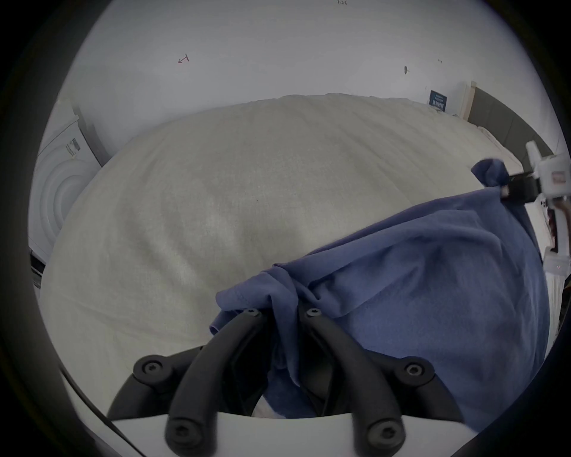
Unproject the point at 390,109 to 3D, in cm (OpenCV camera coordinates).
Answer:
(32.9, -37.6, 37.2)

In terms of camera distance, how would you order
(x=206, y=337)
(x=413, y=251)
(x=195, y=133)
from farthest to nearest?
(x=195, y=133) → (x=413, y=251) → (x=206, y=337)

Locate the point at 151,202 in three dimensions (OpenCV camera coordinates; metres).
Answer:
(-0.170, -0.034, 0.168)

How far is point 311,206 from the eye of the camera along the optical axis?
14.1 centimetres

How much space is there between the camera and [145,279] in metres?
0.108

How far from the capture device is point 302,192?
0.152 metres

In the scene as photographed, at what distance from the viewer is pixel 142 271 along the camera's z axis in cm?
11.3

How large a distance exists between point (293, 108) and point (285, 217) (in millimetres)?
350

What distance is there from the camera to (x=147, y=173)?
0.222m

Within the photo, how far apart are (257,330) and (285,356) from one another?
0.030 m

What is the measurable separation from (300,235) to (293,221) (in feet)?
0.047

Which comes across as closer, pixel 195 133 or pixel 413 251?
pixel 413 251

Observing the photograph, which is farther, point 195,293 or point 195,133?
point 195,133

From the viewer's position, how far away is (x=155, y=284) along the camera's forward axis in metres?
0.106

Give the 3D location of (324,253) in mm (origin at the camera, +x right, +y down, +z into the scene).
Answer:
(26, 16, 112)

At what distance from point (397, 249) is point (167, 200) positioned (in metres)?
0.236

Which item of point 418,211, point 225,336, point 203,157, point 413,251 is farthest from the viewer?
point 203,157

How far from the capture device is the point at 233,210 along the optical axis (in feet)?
0.477

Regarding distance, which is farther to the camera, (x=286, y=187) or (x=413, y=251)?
(x=286, y=187)

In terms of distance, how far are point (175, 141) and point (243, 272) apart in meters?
0.373

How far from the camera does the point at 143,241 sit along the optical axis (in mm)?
133

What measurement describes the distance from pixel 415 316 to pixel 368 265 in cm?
5.2

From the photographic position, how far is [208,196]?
6.33 inches
